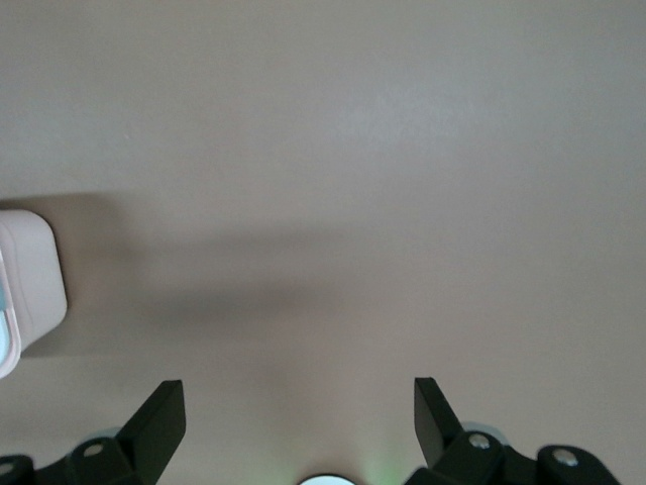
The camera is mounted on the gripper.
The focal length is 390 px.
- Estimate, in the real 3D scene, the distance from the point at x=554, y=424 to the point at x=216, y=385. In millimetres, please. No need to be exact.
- Somewhere around 566 millimetres.
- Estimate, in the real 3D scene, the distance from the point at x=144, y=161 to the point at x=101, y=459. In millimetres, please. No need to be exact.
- Somewhere around 557 millimetres.
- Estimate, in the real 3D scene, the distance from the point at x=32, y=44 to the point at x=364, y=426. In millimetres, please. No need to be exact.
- Somewhere around 776 millimetres.
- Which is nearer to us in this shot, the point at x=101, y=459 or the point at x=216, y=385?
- Looks like the point at x=101, y=459.
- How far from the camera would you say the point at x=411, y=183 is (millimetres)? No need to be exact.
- That's 571 millimetres.
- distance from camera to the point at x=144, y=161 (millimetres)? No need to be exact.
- Depth: 583 millimetres.
